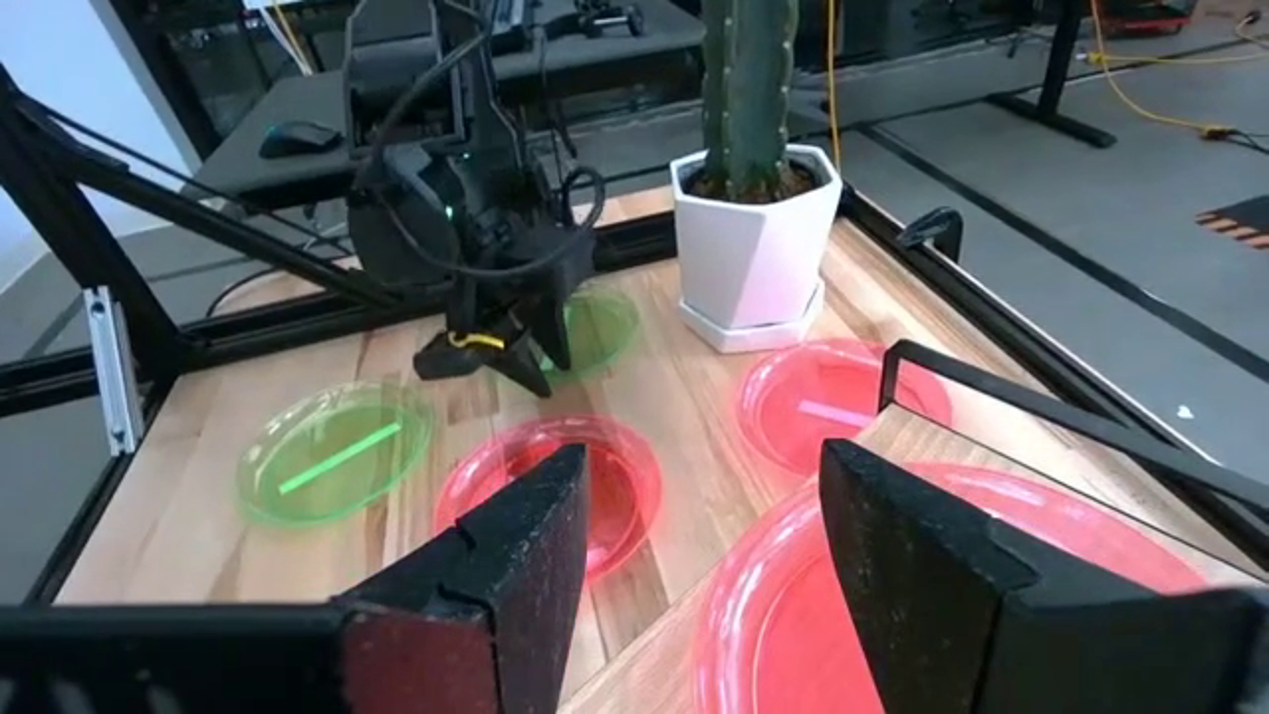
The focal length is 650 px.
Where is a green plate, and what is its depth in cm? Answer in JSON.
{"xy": [338, 449], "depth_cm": 53.5}
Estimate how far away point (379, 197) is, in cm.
36.3
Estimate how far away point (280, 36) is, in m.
2.797
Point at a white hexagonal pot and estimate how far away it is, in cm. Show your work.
Position in the image: (750, 246)
Edge pixels: (678, 254), (825, 244)
Span in the image = √((825 − 678)² + (254 − 244)²) = 147 px
Physical span ≈ 11.9 cm
Distance = focal length × physical span / span in the image = 650 × 11.9 / 147 = 52.6 cm
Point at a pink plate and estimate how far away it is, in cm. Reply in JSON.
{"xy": [782, 663], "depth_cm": 20.0}
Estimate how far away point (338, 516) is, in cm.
47.6
